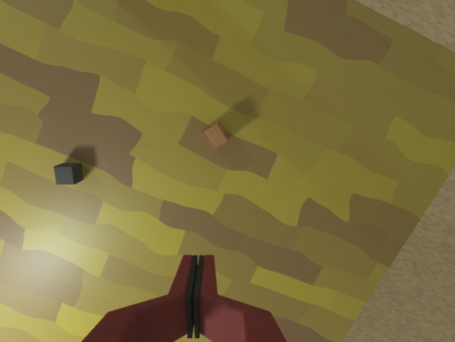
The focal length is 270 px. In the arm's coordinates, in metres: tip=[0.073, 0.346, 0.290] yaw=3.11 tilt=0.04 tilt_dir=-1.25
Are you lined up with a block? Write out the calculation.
Block: at (215, 135)
Spot straight below the gripper: (217, 157)
Offset right in the image ≈ -0.002 m
Offset up in the image ≈ 0.032 m
Image right, in the arm's axes = (cos(yaw), sin(yaw)) = (cos(3.11), sin(3.11)) = (-1.000, 0.032)
Image up, in the arm's axes = (-sin(yaw), cos(yaw)) = (-0.032, -1.000)
Move = offset right · image right + offset up · image up = -0.002 · (-1.000, 0.032) + 0.032 · (-0.032, -1.000) = (0.001, -0.032) m
Target = tip + move = (0.073, 0.346) + (0.001, -0.032) = (0.074, 0.314) m
Length of the move = √(0.001² + (-0.032)²) = 0.032 m
Lined up (within 0.02 m)? 0.032 ≥ 0.02, so no
